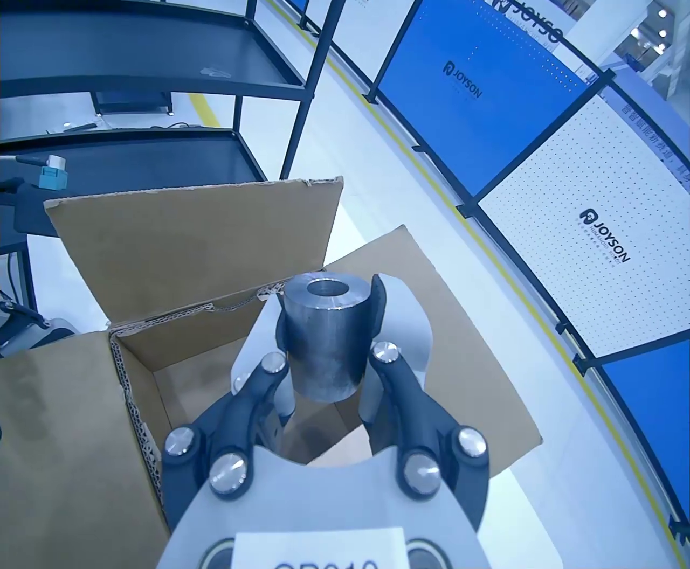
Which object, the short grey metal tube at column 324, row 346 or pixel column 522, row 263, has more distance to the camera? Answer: pixel column 522, row 263
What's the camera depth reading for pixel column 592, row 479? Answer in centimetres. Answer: approximately 137 centimeters
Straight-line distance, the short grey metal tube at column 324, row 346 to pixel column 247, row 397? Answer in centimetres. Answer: approximately 4 centimeters
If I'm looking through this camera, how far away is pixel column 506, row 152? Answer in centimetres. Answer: approximately 183 centimeters
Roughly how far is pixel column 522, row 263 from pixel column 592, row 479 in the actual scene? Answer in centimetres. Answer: approximately 145 centimeters
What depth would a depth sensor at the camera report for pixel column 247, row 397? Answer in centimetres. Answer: approximately 7 centimeters
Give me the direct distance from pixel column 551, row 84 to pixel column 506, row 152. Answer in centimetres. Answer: approximately 47 centimeters
